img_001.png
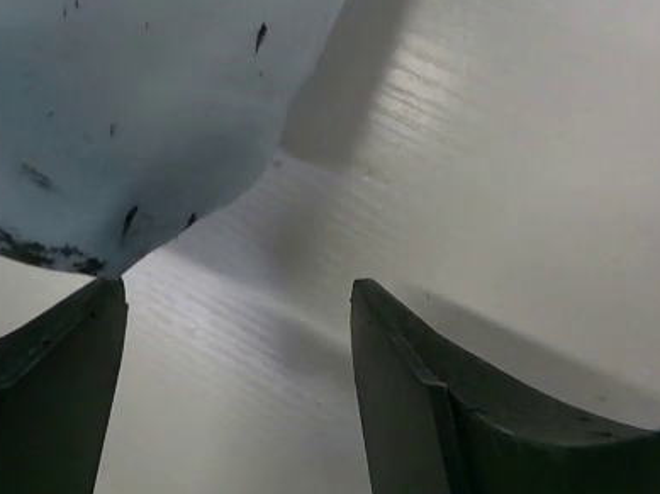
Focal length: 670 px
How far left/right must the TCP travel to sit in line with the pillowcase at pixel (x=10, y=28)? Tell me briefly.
3.0 centimetres to the left or so.

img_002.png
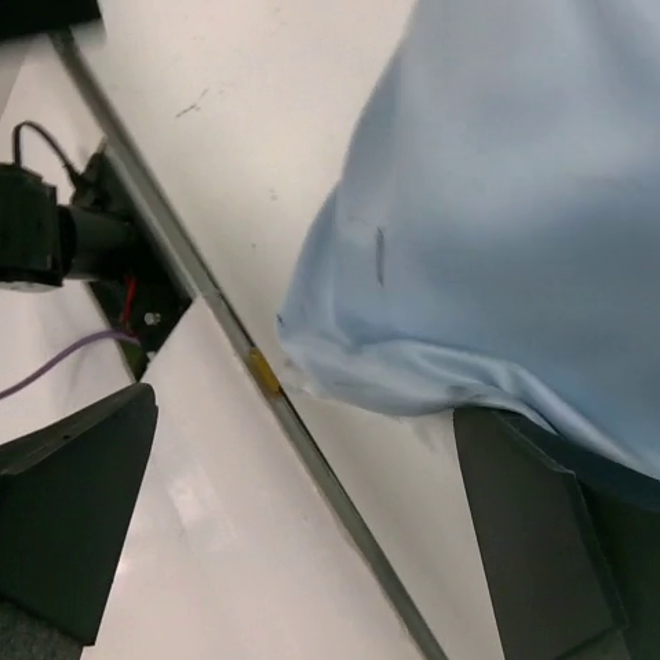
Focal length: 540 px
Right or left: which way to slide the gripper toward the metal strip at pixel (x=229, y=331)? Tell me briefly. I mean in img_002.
Left, that's it.

